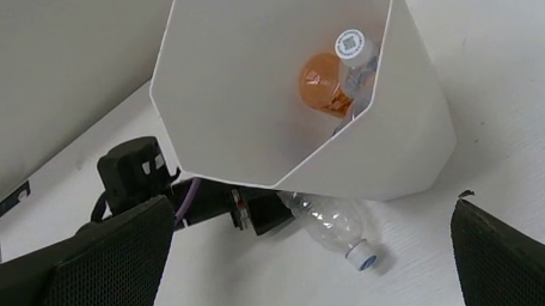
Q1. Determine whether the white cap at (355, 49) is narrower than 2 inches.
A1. Yes.

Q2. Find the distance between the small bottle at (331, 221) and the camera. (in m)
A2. Approx. 0.595 meters.

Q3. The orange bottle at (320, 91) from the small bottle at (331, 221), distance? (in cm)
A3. Approx. 17.4 centimeters.

